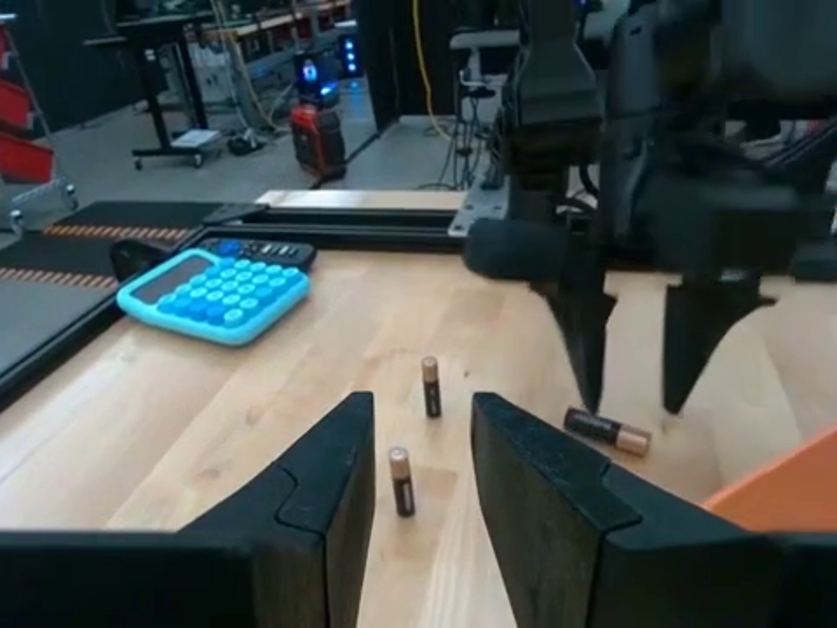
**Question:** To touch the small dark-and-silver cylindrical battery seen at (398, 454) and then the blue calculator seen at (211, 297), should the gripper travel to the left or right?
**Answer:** left

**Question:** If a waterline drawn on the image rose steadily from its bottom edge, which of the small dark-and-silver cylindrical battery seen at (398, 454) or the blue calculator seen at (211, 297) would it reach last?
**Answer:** the blue calculator

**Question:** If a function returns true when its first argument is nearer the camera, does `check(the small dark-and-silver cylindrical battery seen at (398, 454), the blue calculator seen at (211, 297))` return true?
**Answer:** yes

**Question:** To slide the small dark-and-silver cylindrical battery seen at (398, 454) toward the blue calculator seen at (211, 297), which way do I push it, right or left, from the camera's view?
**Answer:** left

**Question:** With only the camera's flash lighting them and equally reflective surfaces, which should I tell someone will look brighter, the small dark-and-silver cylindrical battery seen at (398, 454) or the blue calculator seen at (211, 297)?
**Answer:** the small dark-and-silver cylindrical battery

